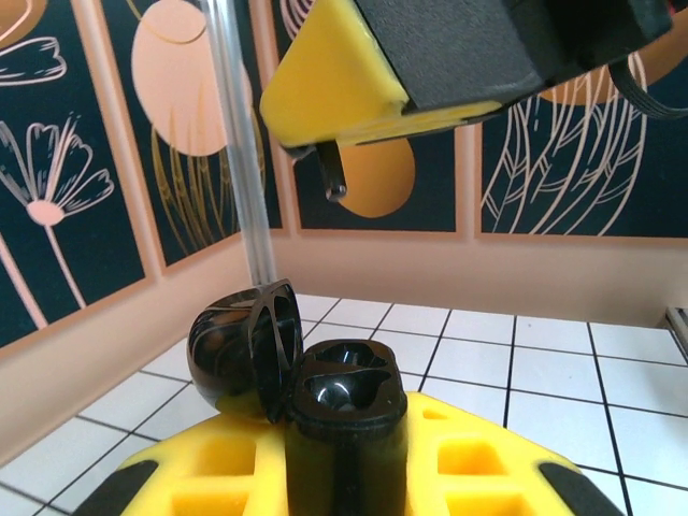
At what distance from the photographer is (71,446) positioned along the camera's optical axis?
0.481 m

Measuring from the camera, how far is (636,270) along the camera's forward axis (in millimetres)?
646

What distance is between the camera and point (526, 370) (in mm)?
534

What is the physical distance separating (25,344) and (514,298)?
28.24 inches

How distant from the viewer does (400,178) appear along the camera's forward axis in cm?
74.8

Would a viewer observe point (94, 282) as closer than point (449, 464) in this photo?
No

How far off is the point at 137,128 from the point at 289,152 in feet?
1.990

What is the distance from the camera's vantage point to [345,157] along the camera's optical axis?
0.775 meters

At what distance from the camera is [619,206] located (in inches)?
24.69

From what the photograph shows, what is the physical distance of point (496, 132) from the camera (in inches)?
26.01

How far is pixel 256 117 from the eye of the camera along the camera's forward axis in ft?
2.677

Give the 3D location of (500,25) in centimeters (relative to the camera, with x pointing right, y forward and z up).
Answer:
(3.7, 10.0, 5.6)

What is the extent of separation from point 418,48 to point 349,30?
0.016 m

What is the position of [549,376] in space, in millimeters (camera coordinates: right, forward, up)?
(255, 518, -143)

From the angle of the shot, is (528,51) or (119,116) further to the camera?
(119,116)

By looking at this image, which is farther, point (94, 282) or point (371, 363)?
point (94, 282)

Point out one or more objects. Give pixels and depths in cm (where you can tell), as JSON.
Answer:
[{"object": "black charging case", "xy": [344, 403]}, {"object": "earbud stem", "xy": [334, 177], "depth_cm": 12.0}]

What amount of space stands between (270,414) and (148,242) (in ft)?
2.197
